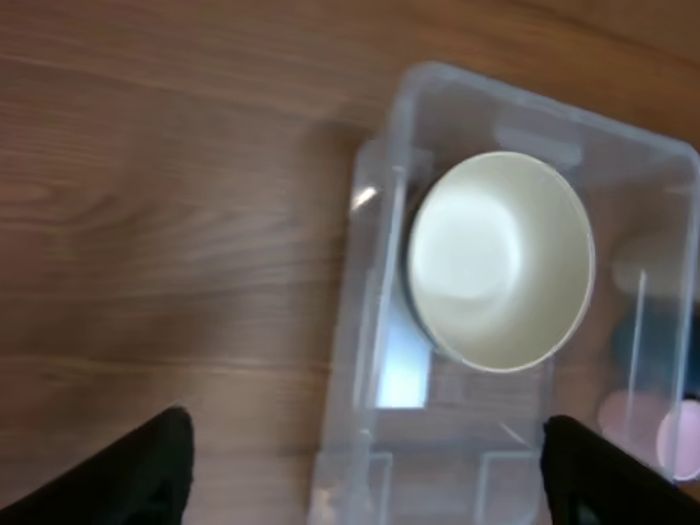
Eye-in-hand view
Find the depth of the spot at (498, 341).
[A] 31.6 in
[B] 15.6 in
[B]
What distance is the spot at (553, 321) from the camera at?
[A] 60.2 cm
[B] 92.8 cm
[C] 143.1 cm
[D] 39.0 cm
[D]
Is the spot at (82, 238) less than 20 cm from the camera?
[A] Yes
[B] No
[B]
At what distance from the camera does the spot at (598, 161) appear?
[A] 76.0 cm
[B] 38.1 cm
[B]
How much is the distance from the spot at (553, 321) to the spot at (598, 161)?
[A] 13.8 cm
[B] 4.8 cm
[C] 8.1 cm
[A]
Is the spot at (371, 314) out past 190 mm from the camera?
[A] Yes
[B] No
[A]
